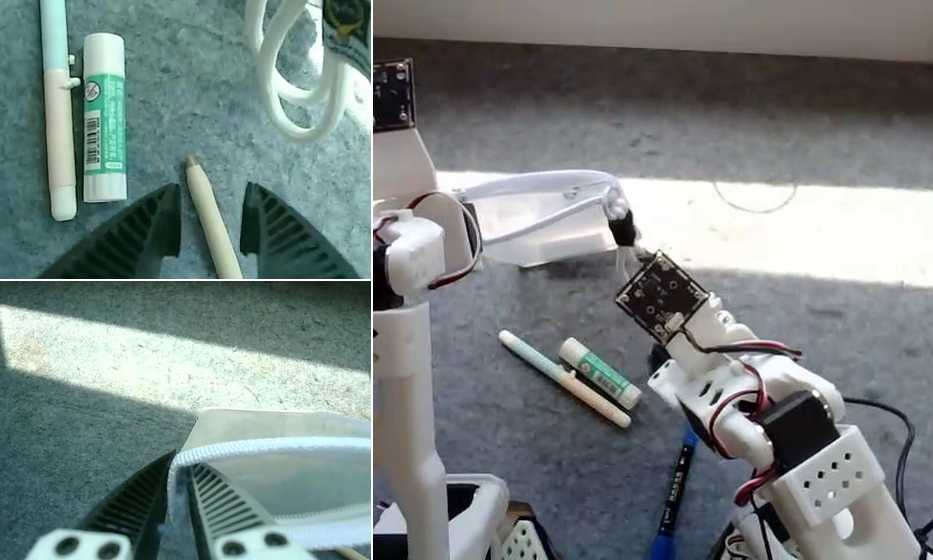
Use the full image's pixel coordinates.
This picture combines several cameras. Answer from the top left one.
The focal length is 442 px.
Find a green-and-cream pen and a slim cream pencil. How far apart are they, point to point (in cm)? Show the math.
Green-and-cream pen: pixel (58, 72), depth ≈ 21.3 cm
Slim cream pencil: pixel (221, 253), depth ≈ 21.2 cm
Difference in the image plane ≈ 11.6 cm
Depth difference = 21.3 − 21.2 = 0.1 cm
Distance = √(difference in the image plane² + depth difference²) = √(11.6² + 0.1²) = 11.6 cm
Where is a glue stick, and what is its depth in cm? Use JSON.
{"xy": [104, 117], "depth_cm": 20.4}
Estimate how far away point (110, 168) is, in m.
0.20
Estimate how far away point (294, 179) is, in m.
0.23
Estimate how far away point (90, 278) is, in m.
0.09
